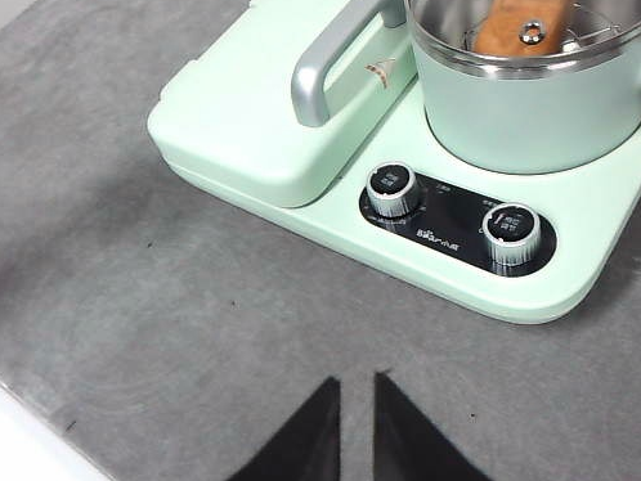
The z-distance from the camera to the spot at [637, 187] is 34.8 centimetres.
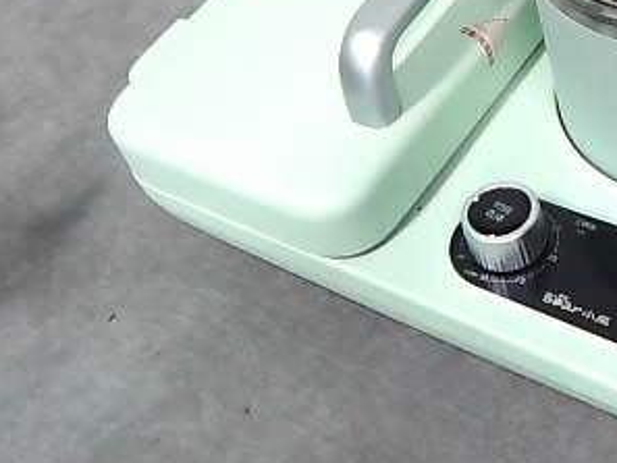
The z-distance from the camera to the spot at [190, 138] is 45.4 centimetres.
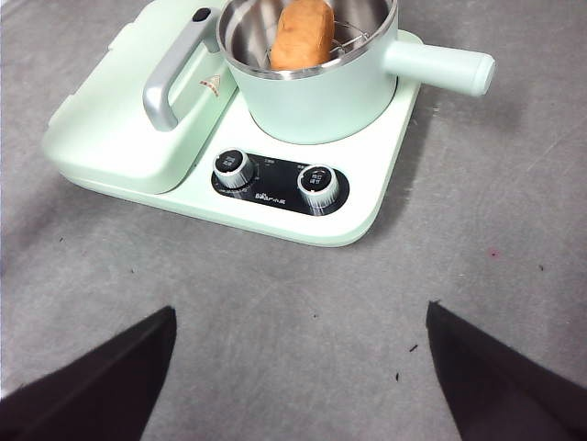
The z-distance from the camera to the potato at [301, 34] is 35.2 centimetres.
